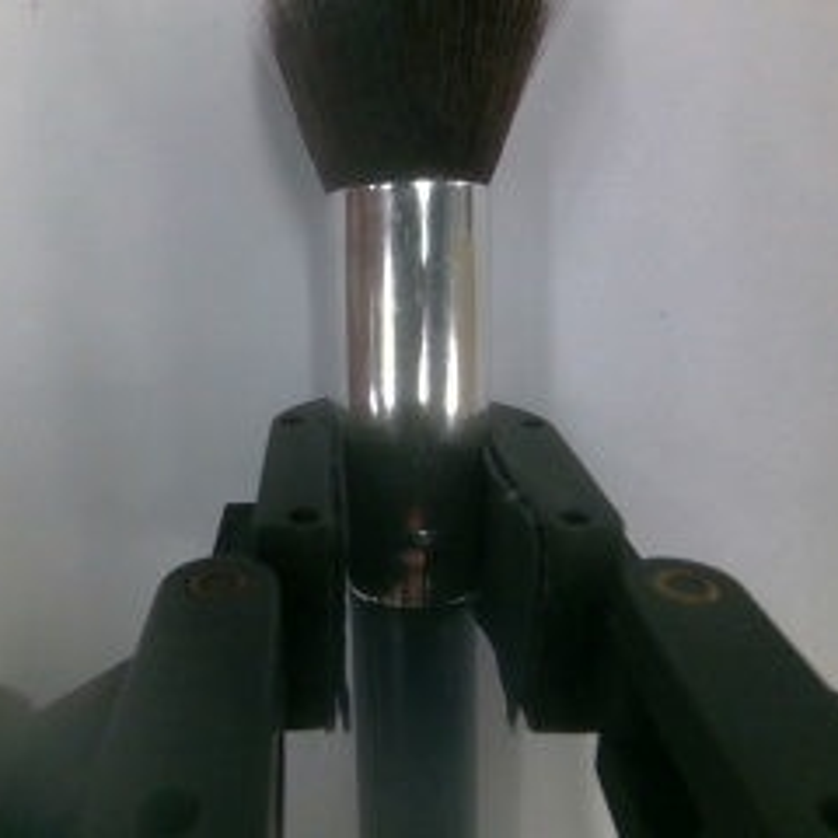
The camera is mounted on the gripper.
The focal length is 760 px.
1. What size is the shiny metal ferrule at pixel (413,218) along its longest edge? Round it. Reply in plain English.
Taking its longest dimension, the shiny metal ferrule at pixel (413,218) measures about 4 cm.
2. More than 3.1 cm wide: is that true of the shiny metal ferrule at pixel (413,218)? Reply YES or NO.
NO.
